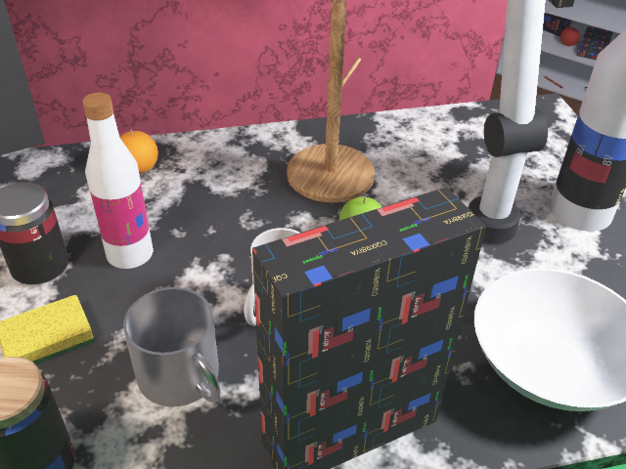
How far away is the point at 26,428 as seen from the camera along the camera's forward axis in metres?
0.60

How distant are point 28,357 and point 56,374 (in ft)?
0.12

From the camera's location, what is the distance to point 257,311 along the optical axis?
569mm

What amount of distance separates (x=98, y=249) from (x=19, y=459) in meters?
0.35

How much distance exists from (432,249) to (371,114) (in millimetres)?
666

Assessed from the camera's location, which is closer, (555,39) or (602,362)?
(602,362)

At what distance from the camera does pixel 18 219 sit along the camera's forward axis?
31.29 inches

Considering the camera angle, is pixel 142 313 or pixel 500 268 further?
pixel 500 268

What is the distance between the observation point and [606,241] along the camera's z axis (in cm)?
95.2

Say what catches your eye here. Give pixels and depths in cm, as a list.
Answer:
- box (361, 327): 56.1 cm
- sponge (46, 331): 78.4 cm

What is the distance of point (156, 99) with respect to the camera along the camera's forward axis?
53.10 inches

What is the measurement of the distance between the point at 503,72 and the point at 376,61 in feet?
1.98

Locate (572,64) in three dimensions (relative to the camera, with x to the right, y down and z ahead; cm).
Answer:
(104.8, -68.5, 282.5)

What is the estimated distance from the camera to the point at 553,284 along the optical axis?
831 mm

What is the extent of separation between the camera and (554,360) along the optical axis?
31.40 inches

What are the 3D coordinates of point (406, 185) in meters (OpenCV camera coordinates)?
(0.138, -0.073, 1.032)

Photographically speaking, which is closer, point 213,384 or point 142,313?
point 213,384

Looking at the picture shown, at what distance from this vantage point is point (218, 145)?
1.09 metres
